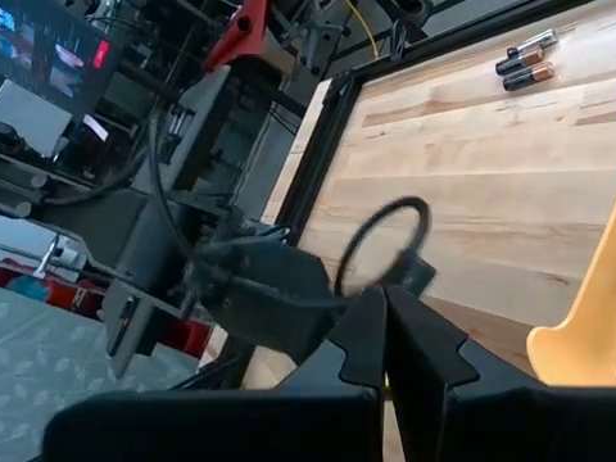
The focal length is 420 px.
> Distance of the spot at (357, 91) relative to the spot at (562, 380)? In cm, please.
59 centimetres
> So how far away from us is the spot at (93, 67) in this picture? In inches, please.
40 inches
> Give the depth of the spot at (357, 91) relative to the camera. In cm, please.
71 centimetres
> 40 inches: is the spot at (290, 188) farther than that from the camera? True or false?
false
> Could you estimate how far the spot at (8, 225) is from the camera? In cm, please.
231 centimetres
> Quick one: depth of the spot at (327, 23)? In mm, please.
3270 millimetres
